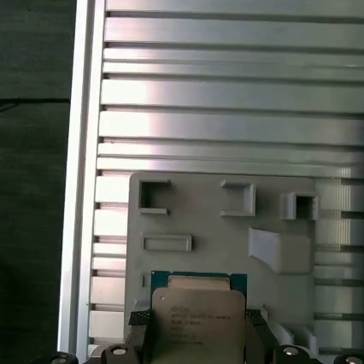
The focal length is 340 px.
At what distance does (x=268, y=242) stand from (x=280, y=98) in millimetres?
193

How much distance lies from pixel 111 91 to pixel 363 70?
30.9 centimetres

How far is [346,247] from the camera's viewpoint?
0.397m

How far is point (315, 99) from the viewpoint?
41.4cm

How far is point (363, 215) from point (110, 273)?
0.308m

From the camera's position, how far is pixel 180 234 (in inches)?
15.42

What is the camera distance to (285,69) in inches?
16.46

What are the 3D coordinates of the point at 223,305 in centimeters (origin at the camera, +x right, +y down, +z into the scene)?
(1.9, 5.6, 15.1)

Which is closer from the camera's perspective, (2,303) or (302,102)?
(302,102)

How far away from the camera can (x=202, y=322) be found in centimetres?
15.0

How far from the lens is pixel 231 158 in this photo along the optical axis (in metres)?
0.410

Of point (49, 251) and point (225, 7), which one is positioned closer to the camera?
point (225, 7)

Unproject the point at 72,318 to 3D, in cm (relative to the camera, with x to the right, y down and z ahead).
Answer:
(-13.0, 16.2, 39.4)

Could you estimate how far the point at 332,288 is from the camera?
393 millimetres

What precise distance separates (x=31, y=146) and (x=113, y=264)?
1.022m

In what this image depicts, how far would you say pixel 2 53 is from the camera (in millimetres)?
1311

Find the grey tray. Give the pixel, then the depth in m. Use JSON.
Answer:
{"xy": [204, 227], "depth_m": 0.394}

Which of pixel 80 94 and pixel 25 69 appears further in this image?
pixel 25 69
